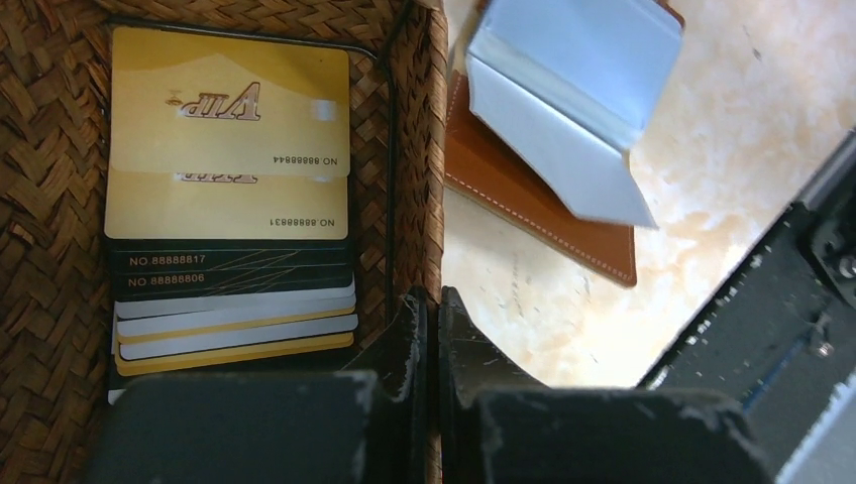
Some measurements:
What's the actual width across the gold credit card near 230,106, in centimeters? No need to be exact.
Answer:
5 cm.
